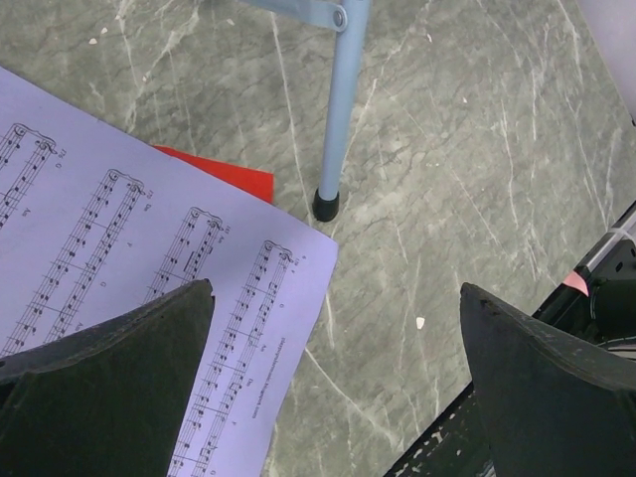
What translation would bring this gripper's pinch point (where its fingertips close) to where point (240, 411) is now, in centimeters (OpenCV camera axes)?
(-5.5, 9.3, 12.9)

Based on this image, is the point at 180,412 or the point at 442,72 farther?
the point at 442,72

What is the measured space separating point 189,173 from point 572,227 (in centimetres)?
39.5

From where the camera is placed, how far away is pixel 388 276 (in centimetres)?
34.4

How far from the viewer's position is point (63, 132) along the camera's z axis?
10.42 inches

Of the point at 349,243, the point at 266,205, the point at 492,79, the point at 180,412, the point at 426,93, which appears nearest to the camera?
the point at 180,412

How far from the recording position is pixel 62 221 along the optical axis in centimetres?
25.8

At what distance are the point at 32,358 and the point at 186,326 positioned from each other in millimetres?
47

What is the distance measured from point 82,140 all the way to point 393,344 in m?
0.256

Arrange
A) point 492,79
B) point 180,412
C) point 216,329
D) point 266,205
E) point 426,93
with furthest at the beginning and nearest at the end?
point 492,79 > point 426,93 > point 266,205 > point 216,329 > point 180,412

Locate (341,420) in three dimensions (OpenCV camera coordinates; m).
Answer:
(0.017, 0.133, 0.312)

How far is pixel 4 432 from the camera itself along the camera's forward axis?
0.212 feet

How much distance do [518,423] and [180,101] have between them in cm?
28.2

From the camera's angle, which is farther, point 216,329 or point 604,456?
point 216,329

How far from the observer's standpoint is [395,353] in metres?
0.337

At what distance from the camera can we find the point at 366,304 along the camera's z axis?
333 mm

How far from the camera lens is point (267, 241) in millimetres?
300

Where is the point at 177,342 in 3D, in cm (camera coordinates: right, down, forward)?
(-3.9, 2.9, 12.4)

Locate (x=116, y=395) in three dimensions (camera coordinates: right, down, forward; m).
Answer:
(-0.042, 0.033, 0.093)

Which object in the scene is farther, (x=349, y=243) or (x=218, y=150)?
(x=349, y=243)

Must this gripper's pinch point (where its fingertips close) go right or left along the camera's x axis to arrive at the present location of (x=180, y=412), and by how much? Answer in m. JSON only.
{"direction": "left", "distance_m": 0.046}

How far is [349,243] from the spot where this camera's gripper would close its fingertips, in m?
0.187

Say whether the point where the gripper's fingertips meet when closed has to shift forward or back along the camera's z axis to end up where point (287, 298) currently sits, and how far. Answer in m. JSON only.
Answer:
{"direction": "forward", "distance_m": 0.152}

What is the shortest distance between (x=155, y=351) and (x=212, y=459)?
0.629 feet

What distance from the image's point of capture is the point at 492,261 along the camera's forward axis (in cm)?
39.1

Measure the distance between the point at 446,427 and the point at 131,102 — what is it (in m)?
0.338

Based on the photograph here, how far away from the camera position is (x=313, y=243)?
0.317 m
